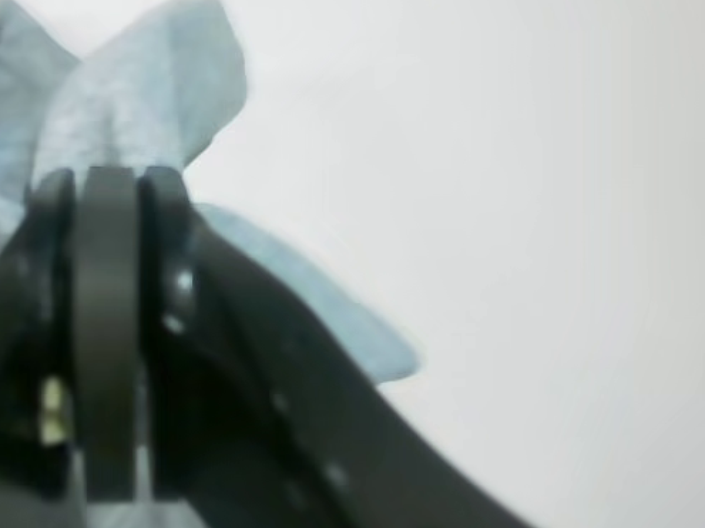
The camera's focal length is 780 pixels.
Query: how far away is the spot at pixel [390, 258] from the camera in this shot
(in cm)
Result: ~23.5 cm
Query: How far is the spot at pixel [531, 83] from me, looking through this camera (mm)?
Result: ~259 mm
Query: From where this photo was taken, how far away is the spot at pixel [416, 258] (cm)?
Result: ~23.8 cm
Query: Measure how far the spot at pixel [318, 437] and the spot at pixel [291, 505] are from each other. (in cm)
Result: ~0.7 cm
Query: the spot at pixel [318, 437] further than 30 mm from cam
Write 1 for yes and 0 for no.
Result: 1
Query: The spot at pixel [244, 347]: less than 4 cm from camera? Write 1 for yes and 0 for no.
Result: 0
